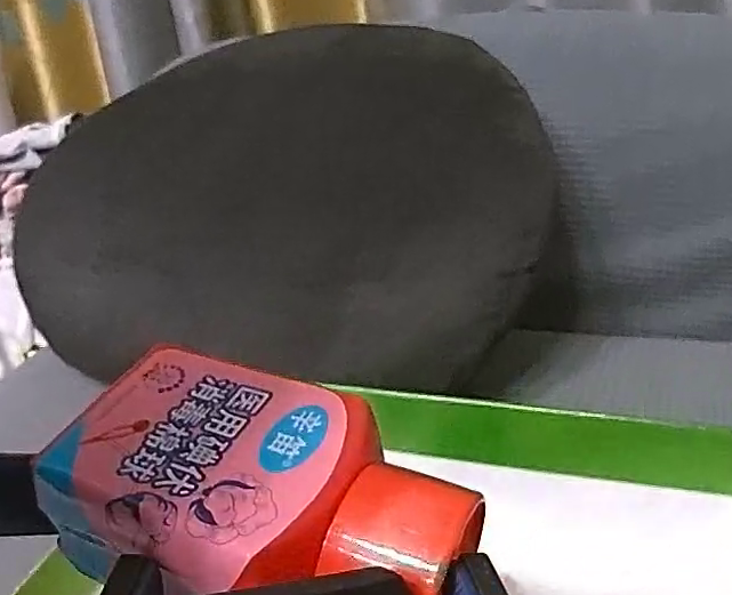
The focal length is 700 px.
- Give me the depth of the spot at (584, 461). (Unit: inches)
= 10.5
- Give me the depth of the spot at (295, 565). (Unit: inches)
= 4.3
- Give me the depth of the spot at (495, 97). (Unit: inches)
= 15.2
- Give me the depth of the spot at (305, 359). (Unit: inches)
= 14.1
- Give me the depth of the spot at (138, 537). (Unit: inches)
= 4.4
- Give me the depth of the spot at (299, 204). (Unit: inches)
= 15.5
